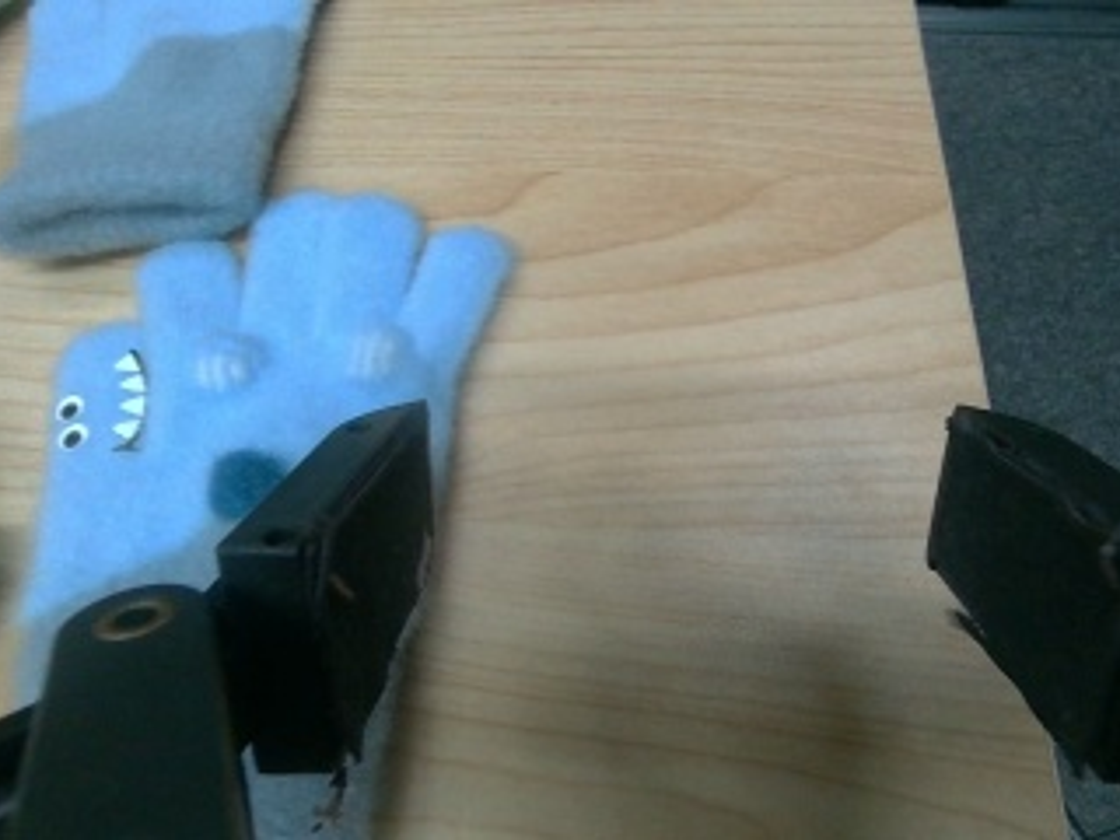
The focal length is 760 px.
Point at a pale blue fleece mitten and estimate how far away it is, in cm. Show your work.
Pixel: (208, 390)
Endpoints: (42, 501), (509, 269)
Size in the image = sqrt((509 - 42)**2 + (501 - 269)**2) = 521 px
Actual size ~ 9.6 cm
Depth = focal length * actual size / size in the image = 760 * 9.6 / 521 = 14.0 cm
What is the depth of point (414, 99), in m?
0.191
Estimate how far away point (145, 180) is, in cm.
15.6
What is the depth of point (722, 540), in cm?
13.6
